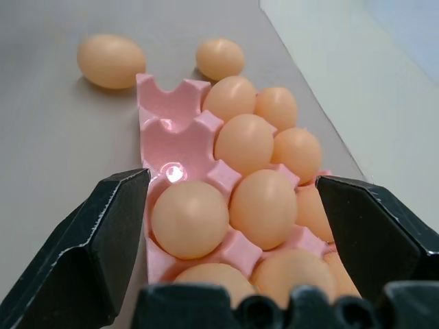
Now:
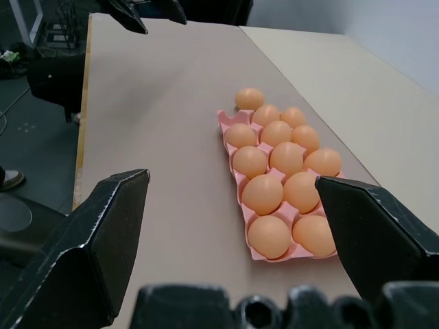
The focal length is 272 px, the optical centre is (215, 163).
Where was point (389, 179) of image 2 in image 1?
hidden
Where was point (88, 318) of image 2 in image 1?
on the gripper
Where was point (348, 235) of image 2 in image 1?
on the gripper
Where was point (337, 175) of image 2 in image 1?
hidden
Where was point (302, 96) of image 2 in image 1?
[294, 69]
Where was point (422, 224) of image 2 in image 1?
on the gripper
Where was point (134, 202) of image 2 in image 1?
on the gripper
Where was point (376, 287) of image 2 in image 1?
on the gripper
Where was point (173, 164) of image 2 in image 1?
[34, 187]
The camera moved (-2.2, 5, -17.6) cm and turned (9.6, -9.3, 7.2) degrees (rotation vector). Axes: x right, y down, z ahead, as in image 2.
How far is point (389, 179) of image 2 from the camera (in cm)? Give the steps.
Same point in image 1: hidden, so can't triangulate
Estimated depth ≈ 37.7 cm
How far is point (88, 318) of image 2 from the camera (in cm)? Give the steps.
Same point in image 1: it moves with the camera, so can't triangulate
Estimated depth ≈ 6.0 cm
